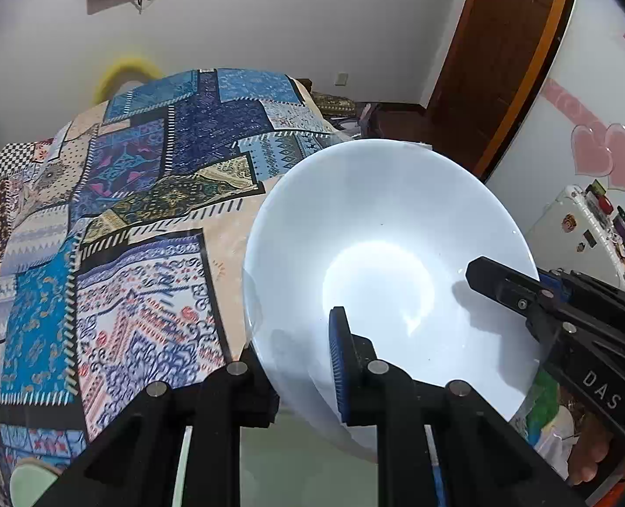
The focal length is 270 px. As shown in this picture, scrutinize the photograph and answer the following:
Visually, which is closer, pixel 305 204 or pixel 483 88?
pixel 305 204

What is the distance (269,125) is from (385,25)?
1.517 metres

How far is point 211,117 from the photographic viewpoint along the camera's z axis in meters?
0.453

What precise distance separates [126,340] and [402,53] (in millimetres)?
2078

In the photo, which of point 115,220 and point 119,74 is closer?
point 115,220

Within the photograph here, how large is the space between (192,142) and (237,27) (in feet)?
3.387

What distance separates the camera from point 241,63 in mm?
1110

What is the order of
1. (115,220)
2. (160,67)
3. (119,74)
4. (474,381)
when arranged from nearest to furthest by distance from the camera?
(474,381) < (115,220) < (119,74) < (160,67)

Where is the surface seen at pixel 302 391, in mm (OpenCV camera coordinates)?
(-3, 45, 80)

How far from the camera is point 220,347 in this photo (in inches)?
7.75

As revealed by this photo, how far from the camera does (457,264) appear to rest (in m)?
0.143

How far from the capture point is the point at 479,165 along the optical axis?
104.7cm

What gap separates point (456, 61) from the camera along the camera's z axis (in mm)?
1380

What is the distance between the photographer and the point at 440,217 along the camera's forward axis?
144 mm

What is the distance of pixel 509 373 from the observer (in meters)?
0.102

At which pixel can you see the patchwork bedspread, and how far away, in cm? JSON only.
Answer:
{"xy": [134, 212], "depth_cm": 29.3}

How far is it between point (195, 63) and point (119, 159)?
966mm

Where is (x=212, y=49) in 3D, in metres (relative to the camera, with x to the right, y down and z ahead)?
(-0.493, -1.002, 0.972)
